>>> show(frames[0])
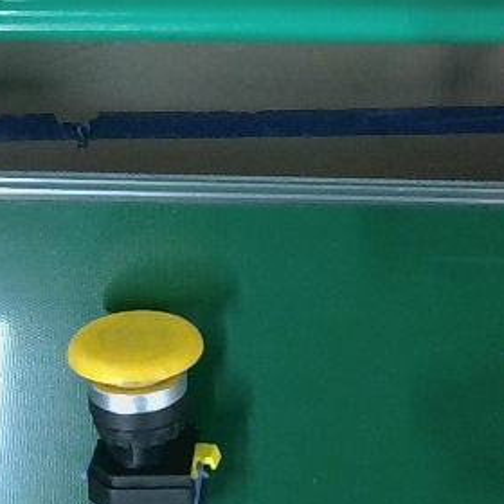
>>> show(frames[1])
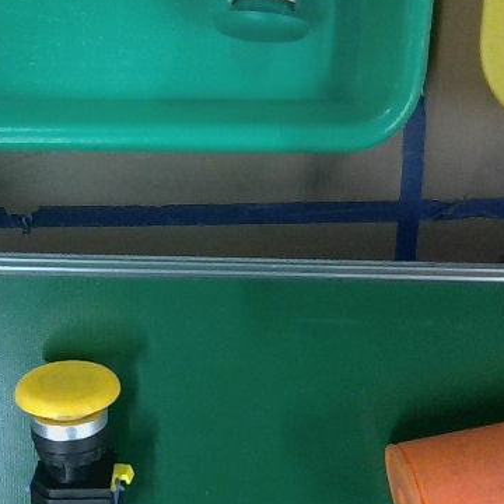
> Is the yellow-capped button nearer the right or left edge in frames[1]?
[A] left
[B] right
[A] left
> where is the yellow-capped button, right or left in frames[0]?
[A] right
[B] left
[B] left
